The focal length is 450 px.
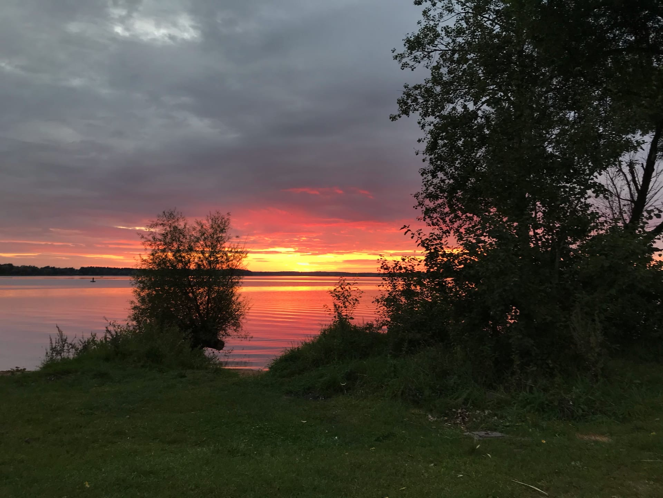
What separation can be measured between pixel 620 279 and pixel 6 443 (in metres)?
11.4

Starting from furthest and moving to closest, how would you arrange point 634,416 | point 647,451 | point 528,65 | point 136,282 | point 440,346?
point 136,282, point 528,65, point 440,346, point 634,416, point 647,451

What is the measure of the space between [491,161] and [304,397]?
7397 millimetres

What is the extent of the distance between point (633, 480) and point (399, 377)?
5217 millimetres

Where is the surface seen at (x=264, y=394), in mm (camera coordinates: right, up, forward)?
(-1563, -3371, 10547)

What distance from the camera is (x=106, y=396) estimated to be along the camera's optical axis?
9867 mm

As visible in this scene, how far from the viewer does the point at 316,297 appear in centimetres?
7325

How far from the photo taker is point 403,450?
261 inches

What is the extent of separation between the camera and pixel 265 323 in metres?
39.1

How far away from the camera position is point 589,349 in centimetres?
886

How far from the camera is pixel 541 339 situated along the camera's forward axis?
965 centimetres

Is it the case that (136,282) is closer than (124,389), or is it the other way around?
(124,389)

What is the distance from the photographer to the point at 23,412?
8.49 meters

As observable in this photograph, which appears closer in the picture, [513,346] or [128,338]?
[513,346]

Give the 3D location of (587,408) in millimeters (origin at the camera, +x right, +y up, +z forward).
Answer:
(4480, -2788, 7930)

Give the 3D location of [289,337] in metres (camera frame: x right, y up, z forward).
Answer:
(-2.97, -6.16, 31.78)

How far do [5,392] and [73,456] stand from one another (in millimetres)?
5616

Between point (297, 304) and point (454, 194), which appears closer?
point (454, 194)

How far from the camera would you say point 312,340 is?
14.2 m

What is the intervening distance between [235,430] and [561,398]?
582 centimetres

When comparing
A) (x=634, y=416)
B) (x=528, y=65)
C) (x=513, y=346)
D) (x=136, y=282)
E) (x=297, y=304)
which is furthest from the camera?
(x=297, y=304)

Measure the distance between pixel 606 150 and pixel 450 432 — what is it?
24.7ft

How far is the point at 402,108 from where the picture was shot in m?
15.8
